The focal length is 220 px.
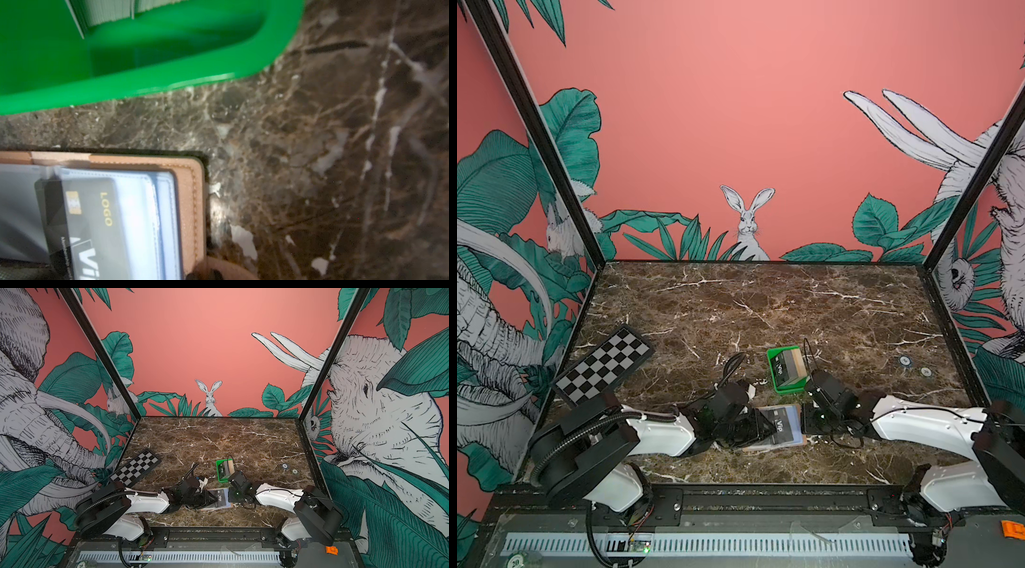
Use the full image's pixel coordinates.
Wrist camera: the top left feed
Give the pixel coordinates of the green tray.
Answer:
[128, 91]

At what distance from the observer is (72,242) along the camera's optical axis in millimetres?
100

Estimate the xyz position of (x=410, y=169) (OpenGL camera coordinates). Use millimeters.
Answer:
(56, -9, -73)

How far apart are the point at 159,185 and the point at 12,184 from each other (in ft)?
0.320

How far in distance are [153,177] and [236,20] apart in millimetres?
64

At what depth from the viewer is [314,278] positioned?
3.24 inches

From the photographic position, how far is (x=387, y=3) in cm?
7.1

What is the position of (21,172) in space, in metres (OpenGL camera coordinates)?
(-0.113, -0.017, -0.108)

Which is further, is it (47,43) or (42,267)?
(42,267)

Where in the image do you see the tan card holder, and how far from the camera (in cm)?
(189, 199), 8.7 cm

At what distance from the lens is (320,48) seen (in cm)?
7.6

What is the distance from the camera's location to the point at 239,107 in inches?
3.30

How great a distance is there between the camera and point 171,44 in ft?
0.286

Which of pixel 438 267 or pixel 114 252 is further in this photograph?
pixel 114 252

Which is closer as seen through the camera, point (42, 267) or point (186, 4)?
point (186, 4)

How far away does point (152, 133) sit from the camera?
0.308 feet

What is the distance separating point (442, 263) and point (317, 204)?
3.8cm

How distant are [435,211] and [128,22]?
0.125 metres

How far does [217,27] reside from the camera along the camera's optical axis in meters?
0.083
